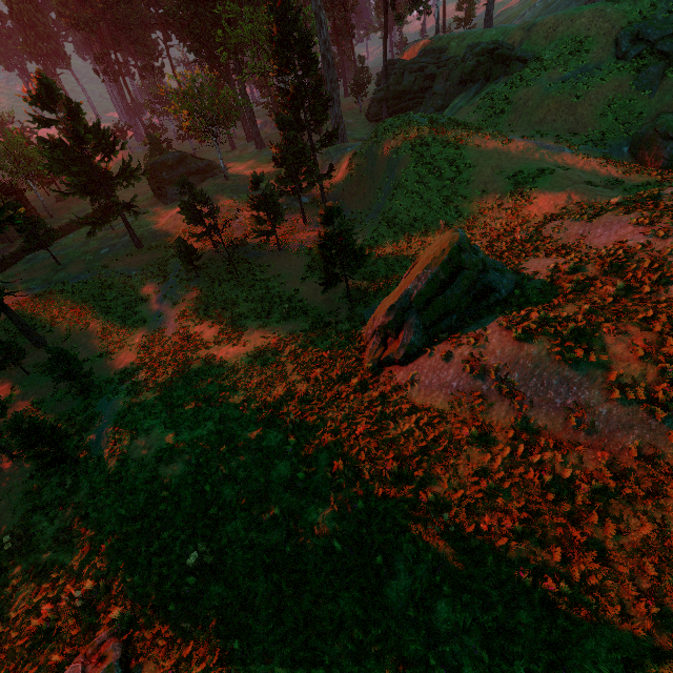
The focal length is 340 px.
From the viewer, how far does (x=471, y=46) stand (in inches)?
1350

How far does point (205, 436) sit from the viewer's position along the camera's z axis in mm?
13711

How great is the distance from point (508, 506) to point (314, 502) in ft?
16.9

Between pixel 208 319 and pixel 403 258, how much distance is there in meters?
13.6

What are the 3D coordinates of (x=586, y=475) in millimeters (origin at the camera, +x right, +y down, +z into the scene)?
(5822, 3248, 7844)

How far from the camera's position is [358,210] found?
3114 centimetres

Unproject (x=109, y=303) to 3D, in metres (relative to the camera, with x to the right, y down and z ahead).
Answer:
(-19.07, -2.79, 28.31)

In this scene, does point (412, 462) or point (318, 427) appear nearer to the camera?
point (412, 462)

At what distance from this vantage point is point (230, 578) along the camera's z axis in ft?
28.9

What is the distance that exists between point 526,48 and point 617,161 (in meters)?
15.6

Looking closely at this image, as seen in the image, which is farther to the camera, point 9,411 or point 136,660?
point 9,411

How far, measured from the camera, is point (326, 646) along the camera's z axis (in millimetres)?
7086

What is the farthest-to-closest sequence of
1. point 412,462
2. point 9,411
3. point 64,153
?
point 64,153
point 9,411
point 412,462

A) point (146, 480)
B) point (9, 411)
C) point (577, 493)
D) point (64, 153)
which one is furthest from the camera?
point (64, 153)

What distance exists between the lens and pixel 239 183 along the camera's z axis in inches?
1480

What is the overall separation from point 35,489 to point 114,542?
697 cm

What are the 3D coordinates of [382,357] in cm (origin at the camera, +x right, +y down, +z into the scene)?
(185, 83, 1362)

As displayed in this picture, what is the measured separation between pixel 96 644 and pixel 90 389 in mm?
15820

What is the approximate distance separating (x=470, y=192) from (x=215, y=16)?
44176mm

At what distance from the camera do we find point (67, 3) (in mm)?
63062

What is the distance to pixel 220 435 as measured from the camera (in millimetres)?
13609

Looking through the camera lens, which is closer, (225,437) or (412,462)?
(412,462)

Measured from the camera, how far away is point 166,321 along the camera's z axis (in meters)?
24.6
